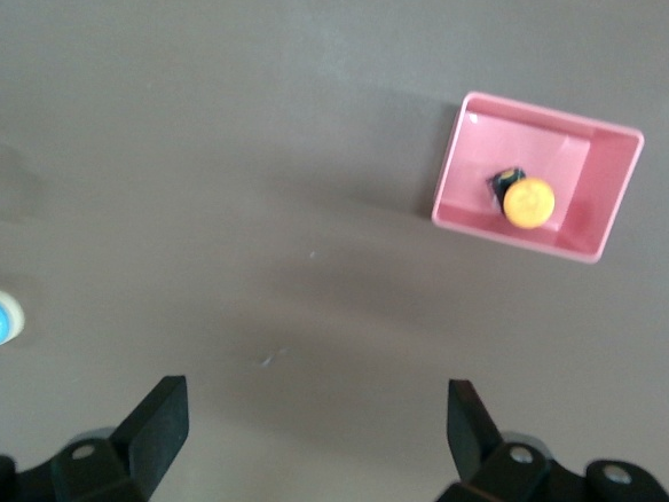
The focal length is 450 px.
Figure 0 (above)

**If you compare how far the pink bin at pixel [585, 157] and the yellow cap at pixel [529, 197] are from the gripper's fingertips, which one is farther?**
pink bin

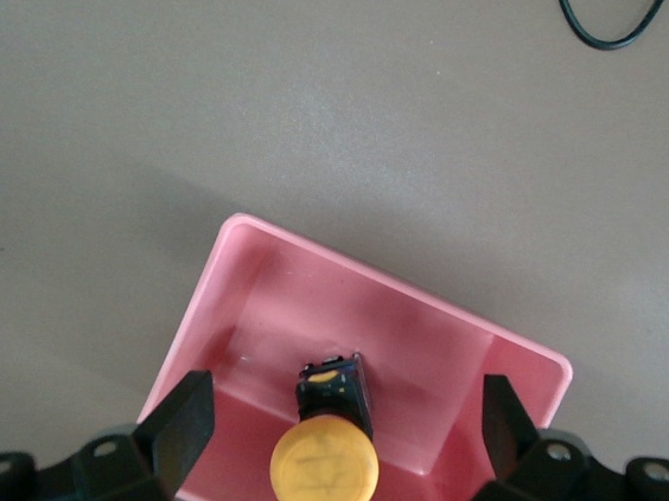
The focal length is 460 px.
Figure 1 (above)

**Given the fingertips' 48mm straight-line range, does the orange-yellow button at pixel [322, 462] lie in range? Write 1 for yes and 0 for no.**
1

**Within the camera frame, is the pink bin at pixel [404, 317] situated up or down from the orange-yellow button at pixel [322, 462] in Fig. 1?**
up

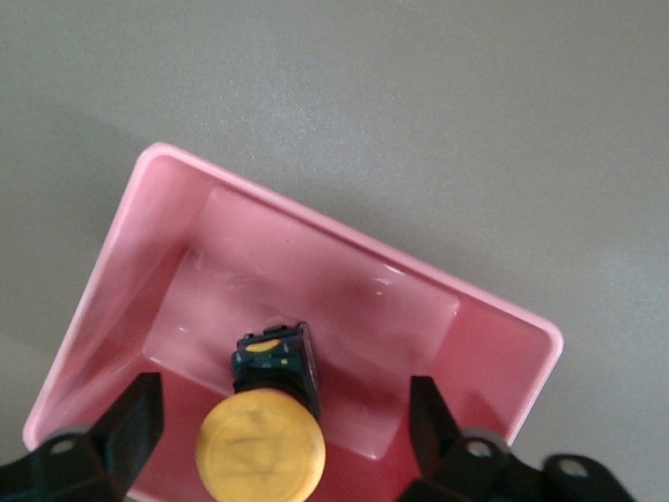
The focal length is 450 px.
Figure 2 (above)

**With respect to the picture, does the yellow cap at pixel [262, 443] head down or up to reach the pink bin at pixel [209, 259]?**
up

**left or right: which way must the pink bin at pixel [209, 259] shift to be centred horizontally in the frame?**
right

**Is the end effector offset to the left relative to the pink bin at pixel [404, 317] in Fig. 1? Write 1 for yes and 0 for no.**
1

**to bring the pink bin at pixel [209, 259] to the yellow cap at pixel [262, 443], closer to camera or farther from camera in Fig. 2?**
closer

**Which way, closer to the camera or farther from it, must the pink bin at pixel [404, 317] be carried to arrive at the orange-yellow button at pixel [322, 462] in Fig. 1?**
closer

